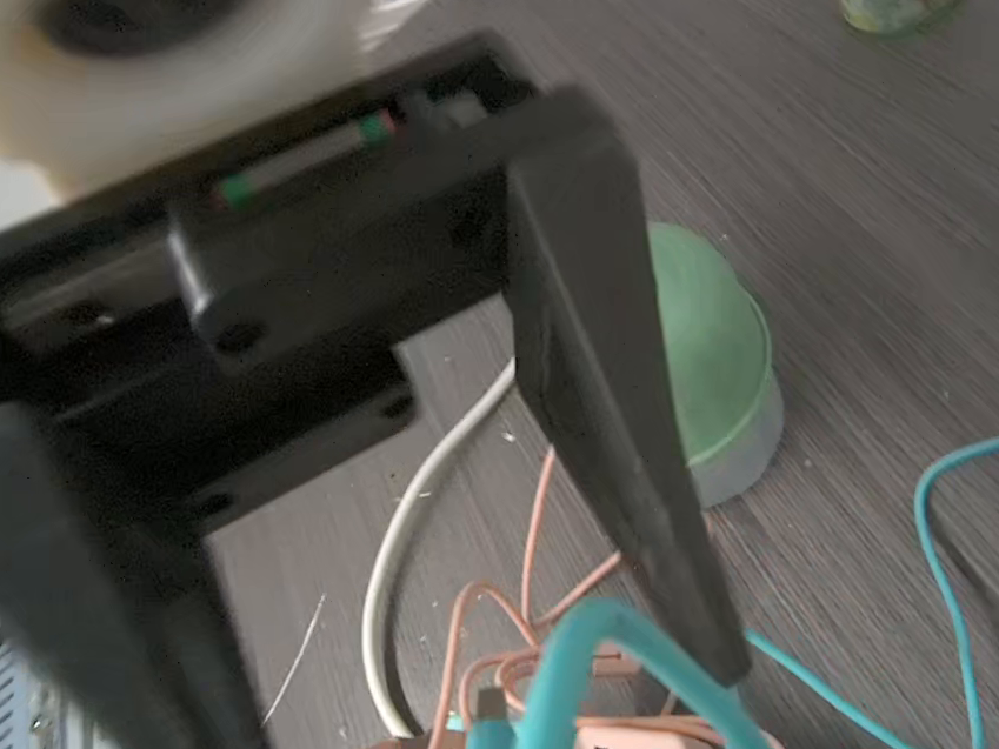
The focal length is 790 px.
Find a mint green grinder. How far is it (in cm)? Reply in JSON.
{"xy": [713, 320], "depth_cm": 28.1}
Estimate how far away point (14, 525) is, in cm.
10.3
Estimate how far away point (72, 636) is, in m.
0.102
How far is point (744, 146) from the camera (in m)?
0.448
